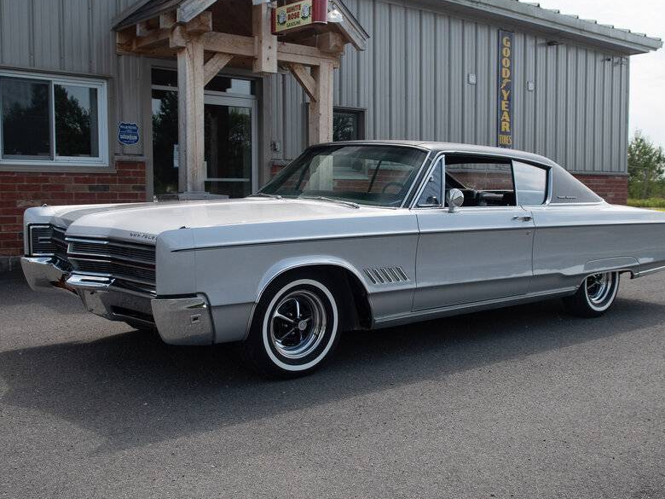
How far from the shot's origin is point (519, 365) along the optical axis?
16.7 feet

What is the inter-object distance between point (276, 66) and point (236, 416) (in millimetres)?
6343

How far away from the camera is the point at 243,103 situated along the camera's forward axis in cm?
1161

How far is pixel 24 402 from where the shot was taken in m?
4.24

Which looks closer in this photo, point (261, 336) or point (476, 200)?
point (261, 336)

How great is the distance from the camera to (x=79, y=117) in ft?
32.9

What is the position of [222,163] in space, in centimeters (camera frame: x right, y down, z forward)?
(-160, -125, 1146)

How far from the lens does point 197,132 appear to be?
912 centimetres

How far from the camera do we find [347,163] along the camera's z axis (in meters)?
5.85

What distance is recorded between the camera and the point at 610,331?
6226mm

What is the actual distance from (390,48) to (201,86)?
4924 millimetres

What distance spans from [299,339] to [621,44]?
14.8 meters

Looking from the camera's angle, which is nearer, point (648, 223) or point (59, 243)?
point (59, 243)

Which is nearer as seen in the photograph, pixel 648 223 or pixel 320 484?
pixel 320 484

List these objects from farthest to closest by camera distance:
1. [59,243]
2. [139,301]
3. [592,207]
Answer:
[592,207] > [59,243] > [139,301]

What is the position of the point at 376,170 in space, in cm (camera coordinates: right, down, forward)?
(32, -57, 562)

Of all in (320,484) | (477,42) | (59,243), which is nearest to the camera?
(320,484)

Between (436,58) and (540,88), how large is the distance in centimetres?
311

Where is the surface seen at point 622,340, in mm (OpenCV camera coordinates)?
(2222, 698, 5871)

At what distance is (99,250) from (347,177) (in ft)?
6.40

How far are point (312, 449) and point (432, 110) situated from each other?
10.9 m

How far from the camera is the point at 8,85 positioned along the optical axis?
9.49 metres

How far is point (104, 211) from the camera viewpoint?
199 inches
